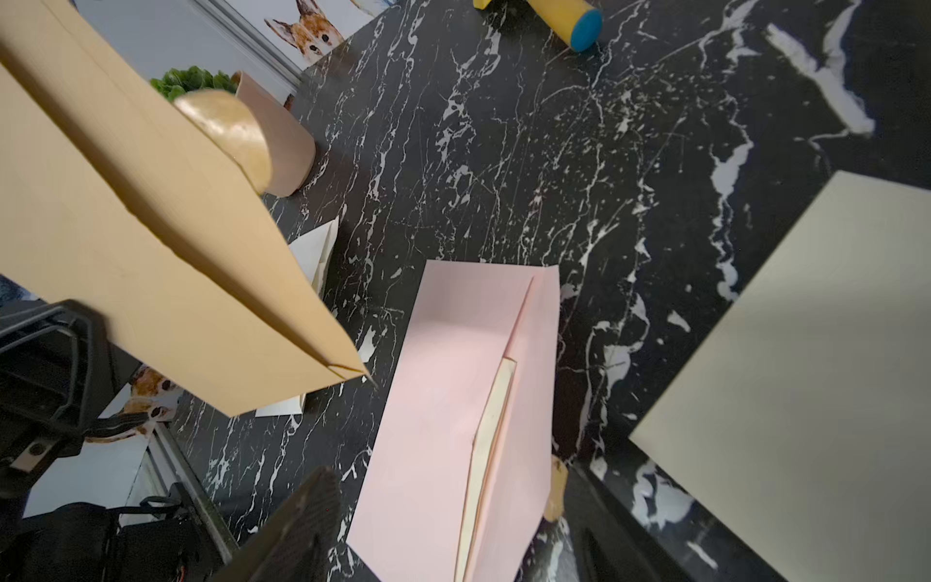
sideways offset of the pink envelope located at [442, 382] from fingertips	Left: 8mm.
required lateral move for the letter paper located at [490, 428]	Right.
L/R of the loose cream sheet located at [805, 378] w.r.t. gripper	Right.
forward gap from fingertips along the gripper's pointing direction to the letter paper located at [490, 428]	87mm.
the loose cream sheet located at [805, 378] along-axis distance ahead of gripper	43mm.
TCP advance needed to reach the pink envelope located at [442, 382]	124mm.
